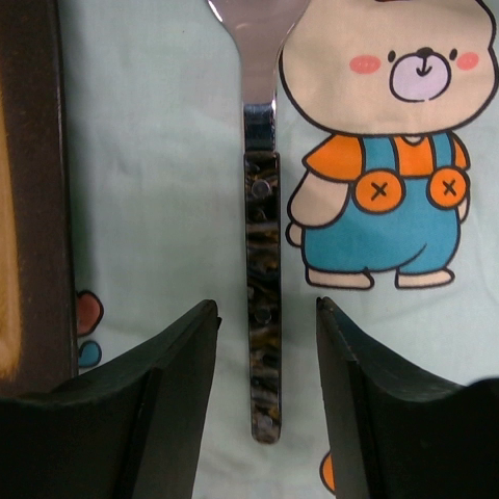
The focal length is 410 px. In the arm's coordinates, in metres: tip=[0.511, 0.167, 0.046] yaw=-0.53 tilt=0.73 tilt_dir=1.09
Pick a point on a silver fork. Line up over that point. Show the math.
Silver fork: at (259, 25)
Where the gripper would land: (266, 303)
Error right in the image ≈ 0.000 m
Error up in the image ≈ 0.095 m
Image right, in the arm's axes = (cos(yaw), sin(yaw)) = (cos(-0.53), sin(-0.53)) = (0.863, -0.506)
Image up, in the arm's axes = (-sin(yaw), cos(yaw)) = (0.506, 0.863)
Move = error right · image right + error up · image up = 0.000 · (0.863, -0.506) + 0.095 · (0.506, 0.863) = (0.048, 0.082) m
New position = tip + move = (0.511, 0.167) + (0.048, 0.082) = (0.559, 0.249) m
Length of the move = √(0.048² + 0.082²) = 0.095 m
Lined up before the move (within 0.02 m)? 0.095 ≥ 0.02, so no
